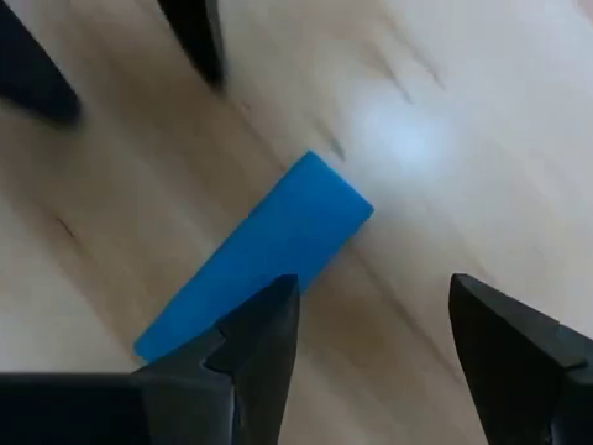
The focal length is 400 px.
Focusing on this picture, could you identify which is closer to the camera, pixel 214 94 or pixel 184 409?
pixel 184 409

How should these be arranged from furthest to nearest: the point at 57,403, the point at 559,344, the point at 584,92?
the point at 584,92
the point at 559,344
the point at 57,403

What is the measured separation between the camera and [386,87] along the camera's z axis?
118 millimetres

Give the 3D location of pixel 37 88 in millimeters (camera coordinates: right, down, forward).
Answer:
(-72, -37, 117)

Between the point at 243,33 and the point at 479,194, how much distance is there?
0.087 meters

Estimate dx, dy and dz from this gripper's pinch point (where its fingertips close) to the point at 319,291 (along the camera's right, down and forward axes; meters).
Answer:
(-0.013, 0.002, 0.015)

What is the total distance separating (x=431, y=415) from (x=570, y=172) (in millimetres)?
84

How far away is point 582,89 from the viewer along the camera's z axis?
0.359 ft

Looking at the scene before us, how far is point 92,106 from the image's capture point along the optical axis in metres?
0.132

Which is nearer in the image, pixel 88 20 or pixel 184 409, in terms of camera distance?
pixel 184 409

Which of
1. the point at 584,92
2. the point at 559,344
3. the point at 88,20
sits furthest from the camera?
the point at 88,20

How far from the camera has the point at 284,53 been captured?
12.2 cm

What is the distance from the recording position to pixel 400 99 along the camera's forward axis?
0.117 meters

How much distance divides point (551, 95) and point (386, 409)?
0.106m

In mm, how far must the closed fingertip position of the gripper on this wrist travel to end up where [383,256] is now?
16

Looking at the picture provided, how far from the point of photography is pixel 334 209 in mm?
112

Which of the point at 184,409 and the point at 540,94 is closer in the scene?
the point at 184,409

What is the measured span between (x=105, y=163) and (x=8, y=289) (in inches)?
2.08

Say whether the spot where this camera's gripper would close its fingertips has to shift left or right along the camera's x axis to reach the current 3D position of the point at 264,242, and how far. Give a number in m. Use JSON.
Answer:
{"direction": "left", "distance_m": 0.029}

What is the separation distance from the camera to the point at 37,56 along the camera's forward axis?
0.120 meters

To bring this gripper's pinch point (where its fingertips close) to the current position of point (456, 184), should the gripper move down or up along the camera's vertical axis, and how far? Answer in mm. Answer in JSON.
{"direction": "up", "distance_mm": 30}

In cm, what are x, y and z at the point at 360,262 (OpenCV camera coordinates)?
(1.9, 1.2, 12.1)

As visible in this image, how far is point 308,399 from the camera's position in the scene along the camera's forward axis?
124 mm

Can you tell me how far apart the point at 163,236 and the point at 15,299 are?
0.054m

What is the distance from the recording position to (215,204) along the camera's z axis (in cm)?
12.7

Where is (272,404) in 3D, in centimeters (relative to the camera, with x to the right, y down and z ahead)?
(-0.5, 3.8, 8.3)

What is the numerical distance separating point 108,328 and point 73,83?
3.09 inches
